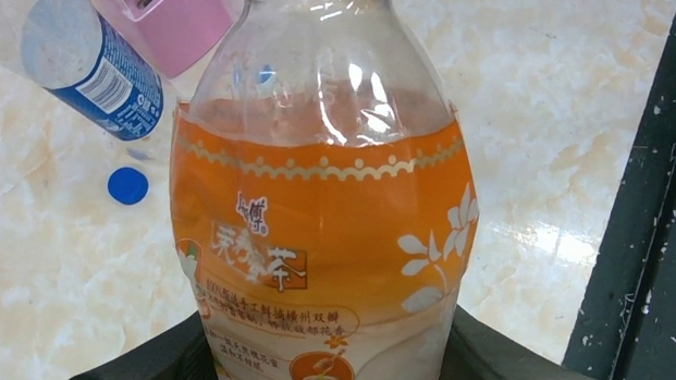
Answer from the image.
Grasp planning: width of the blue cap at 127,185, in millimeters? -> My estimate is 31 mm.
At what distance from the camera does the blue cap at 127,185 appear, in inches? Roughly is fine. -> Somewhere near 15 in.
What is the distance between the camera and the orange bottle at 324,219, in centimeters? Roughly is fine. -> 7 cm, roughly.
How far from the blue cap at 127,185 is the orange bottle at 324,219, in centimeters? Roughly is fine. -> It comes to 36 cm.
